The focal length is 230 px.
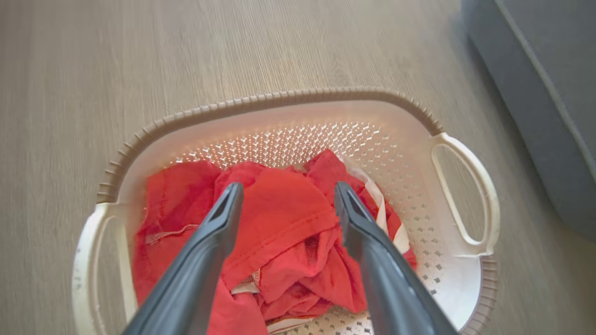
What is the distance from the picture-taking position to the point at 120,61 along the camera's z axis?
34.9 cm

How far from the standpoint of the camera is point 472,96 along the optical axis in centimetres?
45.9

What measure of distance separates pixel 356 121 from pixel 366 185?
91 millimetres

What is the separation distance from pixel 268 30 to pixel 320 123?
0.265 m

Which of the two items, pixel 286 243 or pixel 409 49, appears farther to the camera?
pixel 409 49

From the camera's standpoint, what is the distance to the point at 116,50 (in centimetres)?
35.2

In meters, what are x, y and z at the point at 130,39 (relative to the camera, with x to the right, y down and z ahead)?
(-0.269, -0.196, 0.361)

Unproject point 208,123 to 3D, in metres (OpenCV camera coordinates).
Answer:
(-0.072, -0.030, 0.190)

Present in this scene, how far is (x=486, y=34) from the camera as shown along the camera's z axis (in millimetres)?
388

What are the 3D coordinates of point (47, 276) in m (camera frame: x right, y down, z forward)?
(-0.300, 0.141, 0.258)

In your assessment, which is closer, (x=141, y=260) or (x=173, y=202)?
(x=141, y=260)

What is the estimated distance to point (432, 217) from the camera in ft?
0.755

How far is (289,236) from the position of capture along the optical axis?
0.687ft

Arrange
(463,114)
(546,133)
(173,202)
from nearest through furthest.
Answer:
(173,202), (546,133), (463,114)

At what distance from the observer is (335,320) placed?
232 millimetres

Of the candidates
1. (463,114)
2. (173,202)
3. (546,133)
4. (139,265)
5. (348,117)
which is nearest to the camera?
(139,265)

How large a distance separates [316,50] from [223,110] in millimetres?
301

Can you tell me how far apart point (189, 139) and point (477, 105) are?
541 millimetres

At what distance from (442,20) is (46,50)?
758 mm

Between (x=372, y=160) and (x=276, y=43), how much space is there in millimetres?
275

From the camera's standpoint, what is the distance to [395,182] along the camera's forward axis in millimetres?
271

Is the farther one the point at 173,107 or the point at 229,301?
the point at 173,107

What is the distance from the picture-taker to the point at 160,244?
0.194 meters
